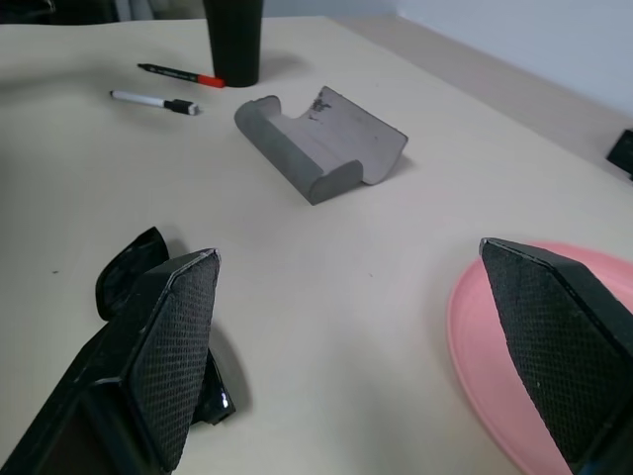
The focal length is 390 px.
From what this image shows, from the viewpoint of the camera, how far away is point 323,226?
31.3 centimetres

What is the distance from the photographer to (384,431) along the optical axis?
0.647 feet

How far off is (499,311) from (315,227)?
225mm

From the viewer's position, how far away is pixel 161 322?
6.6 cm

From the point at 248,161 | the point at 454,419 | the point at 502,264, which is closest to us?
the point at 502,264

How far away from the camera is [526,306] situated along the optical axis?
0.080 metres

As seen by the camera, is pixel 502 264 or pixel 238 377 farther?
pixel 238 377

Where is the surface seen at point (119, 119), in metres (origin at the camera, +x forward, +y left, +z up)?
(0.413, 0.207, 0.124)

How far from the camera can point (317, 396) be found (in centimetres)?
20.9

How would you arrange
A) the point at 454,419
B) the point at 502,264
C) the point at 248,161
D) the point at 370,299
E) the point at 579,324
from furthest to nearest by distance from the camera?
the point at 248,161 → the point at 370,299 → the point at 454,419 → the point at 502,264 → the point at 579,324

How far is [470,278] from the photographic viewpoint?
0.256 metres

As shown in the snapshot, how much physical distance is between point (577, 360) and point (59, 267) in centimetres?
28.9

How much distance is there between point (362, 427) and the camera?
19.8 centimetres

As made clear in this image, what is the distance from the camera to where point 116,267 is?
0.249m

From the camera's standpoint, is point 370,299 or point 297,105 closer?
point 370,299

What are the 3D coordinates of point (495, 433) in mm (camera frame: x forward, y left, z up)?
(183, -86, -95)

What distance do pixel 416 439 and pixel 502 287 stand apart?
139mm

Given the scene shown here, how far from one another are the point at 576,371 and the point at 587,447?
0.012m

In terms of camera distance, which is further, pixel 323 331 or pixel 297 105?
pixel 297 105

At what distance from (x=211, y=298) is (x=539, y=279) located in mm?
71

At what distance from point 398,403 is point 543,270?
0.158 m

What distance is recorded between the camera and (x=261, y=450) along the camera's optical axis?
0.187m

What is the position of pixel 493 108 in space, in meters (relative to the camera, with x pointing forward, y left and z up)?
(0.527, -0.243, 0.172)
